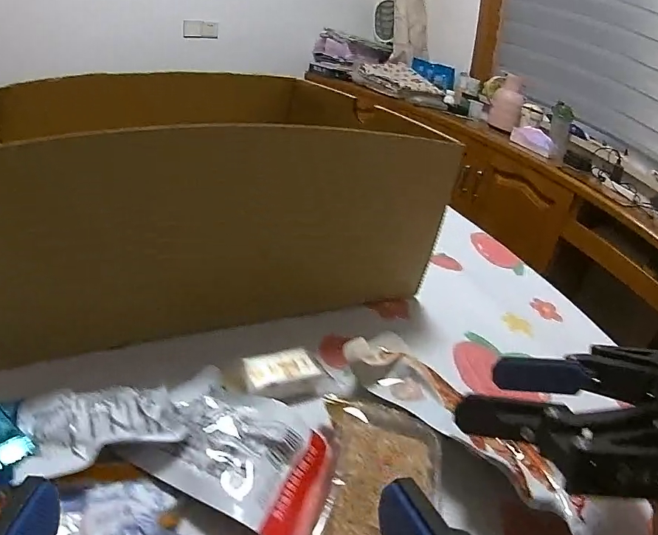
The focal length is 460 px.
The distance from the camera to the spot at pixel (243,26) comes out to 1984 mm.
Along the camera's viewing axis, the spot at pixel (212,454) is 163 mm out.
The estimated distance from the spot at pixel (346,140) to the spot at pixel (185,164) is 85 mm.
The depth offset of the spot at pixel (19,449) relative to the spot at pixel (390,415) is -69 mm.
